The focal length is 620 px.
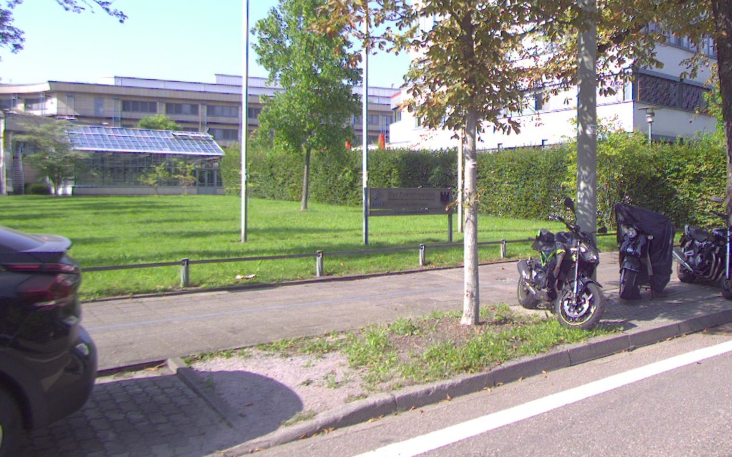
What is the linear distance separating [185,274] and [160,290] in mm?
414

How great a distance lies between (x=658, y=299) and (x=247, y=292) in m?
5.75

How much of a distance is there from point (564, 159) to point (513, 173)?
278 cm

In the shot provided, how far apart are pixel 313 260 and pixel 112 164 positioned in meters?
51.1

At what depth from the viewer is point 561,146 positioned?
23756 millimetres

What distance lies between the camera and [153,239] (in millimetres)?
15748

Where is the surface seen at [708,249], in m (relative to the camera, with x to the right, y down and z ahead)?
(5.24, 0.32, 8.93)

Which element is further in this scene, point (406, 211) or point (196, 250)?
point (406, 211)

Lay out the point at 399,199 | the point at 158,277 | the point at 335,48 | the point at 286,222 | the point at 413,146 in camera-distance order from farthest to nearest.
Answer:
the point at 413,146
the point at 286,222
the point at 399,199
the point at 158,277
the point at 335,48

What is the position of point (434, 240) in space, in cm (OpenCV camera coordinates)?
(179, 31, 1621)

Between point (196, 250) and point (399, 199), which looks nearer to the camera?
point (196, 250)

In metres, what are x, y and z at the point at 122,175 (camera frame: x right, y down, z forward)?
(-21.29, -4.56, 57.85)

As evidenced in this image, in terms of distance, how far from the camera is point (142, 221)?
74.9ft

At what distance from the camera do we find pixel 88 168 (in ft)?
170

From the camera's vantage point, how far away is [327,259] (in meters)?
11.4

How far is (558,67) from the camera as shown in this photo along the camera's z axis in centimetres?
1000

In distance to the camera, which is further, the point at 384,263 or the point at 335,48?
the point at 384,263

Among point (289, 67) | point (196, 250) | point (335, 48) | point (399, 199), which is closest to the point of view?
point (335, 48)

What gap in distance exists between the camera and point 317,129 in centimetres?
2781

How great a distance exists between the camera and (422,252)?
37.6 feet

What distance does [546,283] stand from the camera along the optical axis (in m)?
7.09

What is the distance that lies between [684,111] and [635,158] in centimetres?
1472

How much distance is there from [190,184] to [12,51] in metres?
48.4
